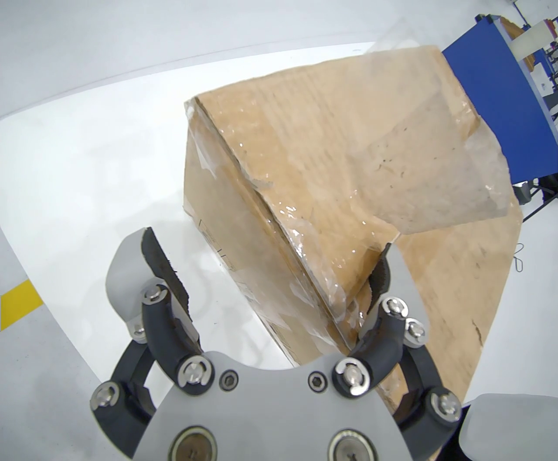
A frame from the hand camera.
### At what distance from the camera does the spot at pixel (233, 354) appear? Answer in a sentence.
I'd estimate 8.8 in.

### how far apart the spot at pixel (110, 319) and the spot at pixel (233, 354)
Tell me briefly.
5.0 in

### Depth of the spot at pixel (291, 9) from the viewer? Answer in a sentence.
The camera is 54.7 in from the spot at pixel (291, 9).

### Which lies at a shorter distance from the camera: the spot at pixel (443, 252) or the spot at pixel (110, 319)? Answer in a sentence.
It's the spot at pixel (443, 252).

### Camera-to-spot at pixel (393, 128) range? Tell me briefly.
Maybe 5.7 in.

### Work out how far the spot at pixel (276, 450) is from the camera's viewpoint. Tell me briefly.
Approximately 1.8 in.

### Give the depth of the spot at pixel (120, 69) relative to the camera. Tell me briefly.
About 33.9 in from the camera.

